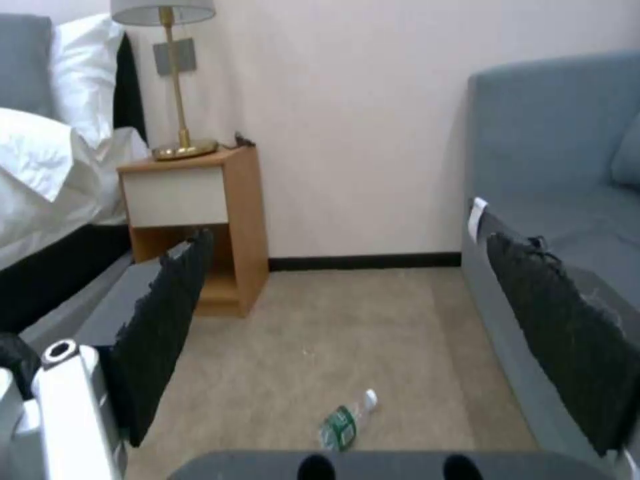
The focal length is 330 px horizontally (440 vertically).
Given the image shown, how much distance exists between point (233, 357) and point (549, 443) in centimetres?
80.0

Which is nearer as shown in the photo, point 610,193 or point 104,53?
point 610,193

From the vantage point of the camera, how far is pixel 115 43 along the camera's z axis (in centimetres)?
125.4

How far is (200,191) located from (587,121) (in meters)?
1.222

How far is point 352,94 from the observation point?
123.8 cm

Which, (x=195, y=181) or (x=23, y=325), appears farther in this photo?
(x=195, y=181)

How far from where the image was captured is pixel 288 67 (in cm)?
125.2

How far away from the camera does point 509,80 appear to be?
3.360ft

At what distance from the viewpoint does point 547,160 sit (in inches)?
40.17

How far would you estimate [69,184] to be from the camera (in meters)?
0.886

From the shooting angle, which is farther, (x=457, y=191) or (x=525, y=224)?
(x=457, y=191)

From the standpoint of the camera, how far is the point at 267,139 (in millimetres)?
1330

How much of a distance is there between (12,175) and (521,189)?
143.2 centimetres

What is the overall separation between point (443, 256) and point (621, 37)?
2.562ft

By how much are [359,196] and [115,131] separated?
95.7 centimetres

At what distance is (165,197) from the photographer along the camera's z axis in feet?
3.549

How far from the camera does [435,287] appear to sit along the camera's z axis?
1216mm

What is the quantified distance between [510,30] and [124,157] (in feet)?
4.746

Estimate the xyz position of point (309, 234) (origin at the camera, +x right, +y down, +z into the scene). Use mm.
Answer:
(-49, -21, 1394)

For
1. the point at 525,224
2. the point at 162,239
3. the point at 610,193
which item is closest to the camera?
the point at 525,224

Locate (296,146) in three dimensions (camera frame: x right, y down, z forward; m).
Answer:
(-0.098, -0.289, 1.318)

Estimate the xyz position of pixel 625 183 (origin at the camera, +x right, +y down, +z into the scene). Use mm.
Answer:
(873, -124, 918)

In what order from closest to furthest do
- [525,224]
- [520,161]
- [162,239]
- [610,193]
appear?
[525,224] < [610,193] < [520,161] < [162,239]
